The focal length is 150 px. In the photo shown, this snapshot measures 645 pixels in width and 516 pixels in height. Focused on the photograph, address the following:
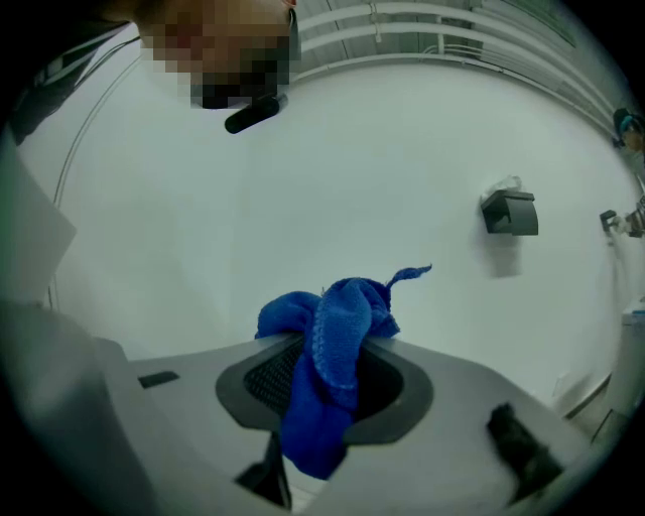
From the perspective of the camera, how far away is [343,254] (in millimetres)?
493

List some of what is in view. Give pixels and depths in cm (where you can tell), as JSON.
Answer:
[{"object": "paper holder", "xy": [508, 214]}, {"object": "cloth", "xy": [328, 373], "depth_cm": 6.8}]

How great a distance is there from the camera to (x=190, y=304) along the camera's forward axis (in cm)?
47.8

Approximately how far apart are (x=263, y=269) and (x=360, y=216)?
0.42m

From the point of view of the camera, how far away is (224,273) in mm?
653

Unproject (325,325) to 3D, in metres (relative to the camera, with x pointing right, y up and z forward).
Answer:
(0.000, -0.039, 0.083)

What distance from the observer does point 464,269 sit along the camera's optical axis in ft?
1.17

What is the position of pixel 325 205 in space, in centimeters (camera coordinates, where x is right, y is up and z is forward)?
(0.1, 19.6, 55.1)

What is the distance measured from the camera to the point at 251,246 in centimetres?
64.0

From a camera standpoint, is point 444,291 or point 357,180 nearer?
point 444,291

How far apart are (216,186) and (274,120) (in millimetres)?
684

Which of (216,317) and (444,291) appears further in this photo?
(216,317)

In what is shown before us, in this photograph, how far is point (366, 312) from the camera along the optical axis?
9.2cm

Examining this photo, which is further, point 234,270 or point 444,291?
point 234,270

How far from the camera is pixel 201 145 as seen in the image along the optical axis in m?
0.49

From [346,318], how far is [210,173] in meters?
0.85

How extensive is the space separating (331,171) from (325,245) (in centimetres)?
31.3

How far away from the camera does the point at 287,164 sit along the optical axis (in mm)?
665
